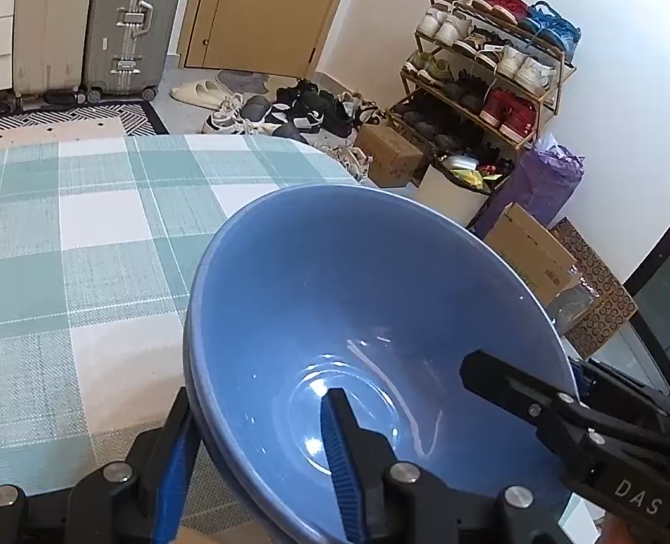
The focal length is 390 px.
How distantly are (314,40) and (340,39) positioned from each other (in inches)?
9.31

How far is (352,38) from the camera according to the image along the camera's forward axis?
277.1cm

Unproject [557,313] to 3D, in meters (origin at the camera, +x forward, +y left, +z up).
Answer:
(1.785, -1.175, -0.188)

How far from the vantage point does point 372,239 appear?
22.9cm

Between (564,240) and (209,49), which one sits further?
(209,49)

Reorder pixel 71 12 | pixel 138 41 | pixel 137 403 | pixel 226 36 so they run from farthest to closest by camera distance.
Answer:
pixel 226 36 > pixel 138 41 > pixel 71 12 > pixel 137 403

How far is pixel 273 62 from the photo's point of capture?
9.098ft

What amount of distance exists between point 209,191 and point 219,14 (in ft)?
8.505

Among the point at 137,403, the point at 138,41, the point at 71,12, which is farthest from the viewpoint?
the point at 138,41

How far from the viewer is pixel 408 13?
2.325 meters

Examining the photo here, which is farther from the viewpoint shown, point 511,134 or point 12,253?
point 511,134

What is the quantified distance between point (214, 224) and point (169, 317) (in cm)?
13.4

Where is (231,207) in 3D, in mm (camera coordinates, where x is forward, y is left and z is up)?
(419, 113, 73)

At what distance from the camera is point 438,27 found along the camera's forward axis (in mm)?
1812

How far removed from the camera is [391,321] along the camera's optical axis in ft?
0.779

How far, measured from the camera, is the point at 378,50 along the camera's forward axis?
8.507 ft

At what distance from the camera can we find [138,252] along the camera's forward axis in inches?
12.57

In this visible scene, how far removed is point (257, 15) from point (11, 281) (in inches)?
113.53

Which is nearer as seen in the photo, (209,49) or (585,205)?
(585,205)

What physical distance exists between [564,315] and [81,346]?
2.073 m

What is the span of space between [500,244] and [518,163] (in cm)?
50.8

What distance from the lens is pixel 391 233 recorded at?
0.760 feet

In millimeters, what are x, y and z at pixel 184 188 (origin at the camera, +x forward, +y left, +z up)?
(412, 168, 98)
